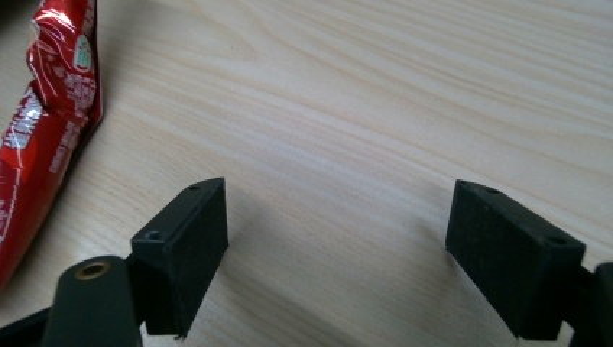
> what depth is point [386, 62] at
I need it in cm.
Somewhere near 14.2 cm.
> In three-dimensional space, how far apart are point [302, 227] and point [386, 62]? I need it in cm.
~8.6 cm
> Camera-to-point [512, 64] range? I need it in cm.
Its depth is about 14.3 cm.
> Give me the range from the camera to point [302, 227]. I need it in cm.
Approximately 10.8 cm.
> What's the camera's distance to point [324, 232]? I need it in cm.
It's about 10.8 cm away.
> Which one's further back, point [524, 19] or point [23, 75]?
Point [524, 19], by depth.
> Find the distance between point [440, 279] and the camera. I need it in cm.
10.1 cm from the camera.
